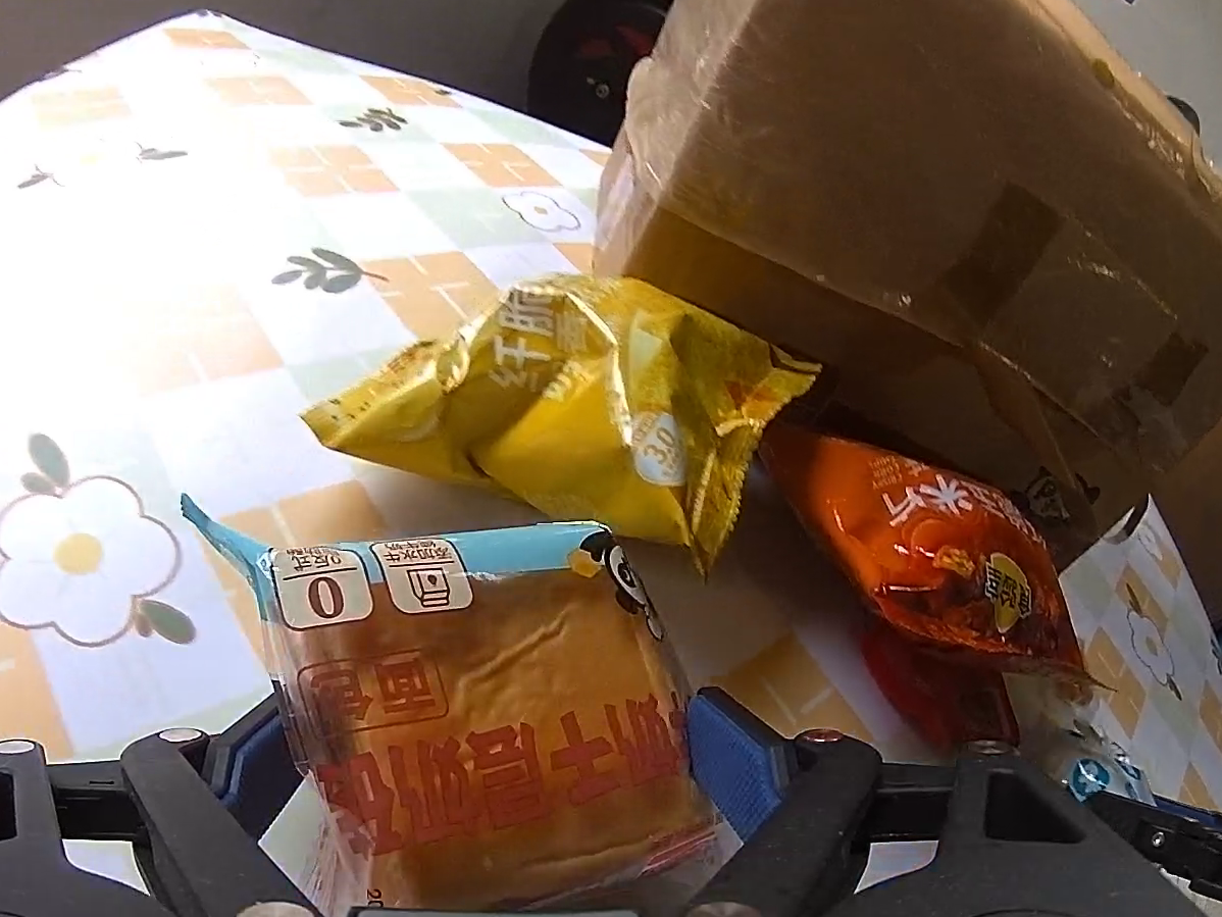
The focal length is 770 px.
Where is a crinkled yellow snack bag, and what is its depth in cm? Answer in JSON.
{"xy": [607, 400], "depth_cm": 19.4}
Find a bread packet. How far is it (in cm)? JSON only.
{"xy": [482, 695], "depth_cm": 12.5}
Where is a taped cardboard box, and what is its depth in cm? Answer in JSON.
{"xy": [884, 152], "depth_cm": 20.9}
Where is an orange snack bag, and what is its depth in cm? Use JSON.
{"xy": [935, 548], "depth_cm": 20.6}
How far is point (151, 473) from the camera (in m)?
0.22
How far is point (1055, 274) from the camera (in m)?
0.22
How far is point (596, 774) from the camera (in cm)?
12.4
